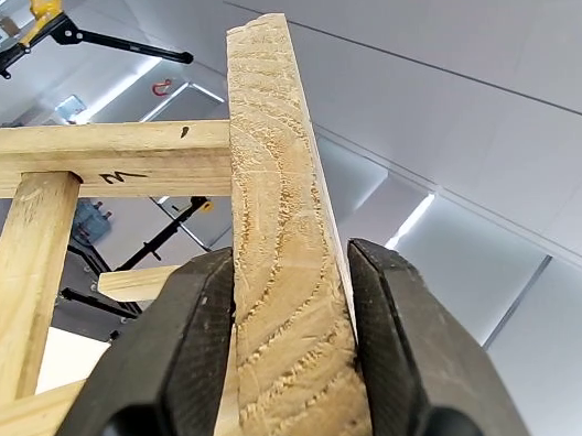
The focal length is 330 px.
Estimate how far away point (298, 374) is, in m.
0.072
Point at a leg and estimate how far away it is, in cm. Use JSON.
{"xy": [83, 157], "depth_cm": 15.5}
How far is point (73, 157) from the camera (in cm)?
15.6
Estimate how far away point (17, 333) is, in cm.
13.0
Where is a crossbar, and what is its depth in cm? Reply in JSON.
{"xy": [15, 280], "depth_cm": 14.0}
